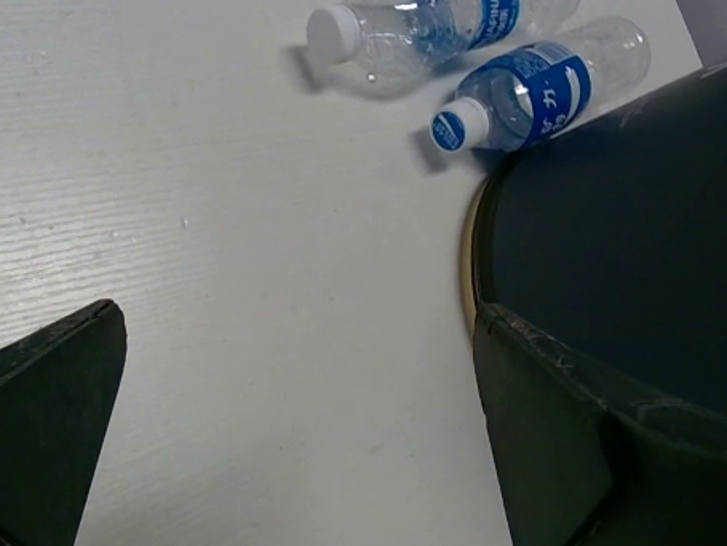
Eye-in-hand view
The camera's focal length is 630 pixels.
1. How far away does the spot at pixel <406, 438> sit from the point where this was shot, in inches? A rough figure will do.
14 inches, roughly.
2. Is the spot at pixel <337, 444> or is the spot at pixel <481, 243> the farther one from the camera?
The spot at pixel <481, 243>, I'd say.
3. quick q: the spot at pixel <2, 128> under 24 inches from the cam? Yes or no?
Yes
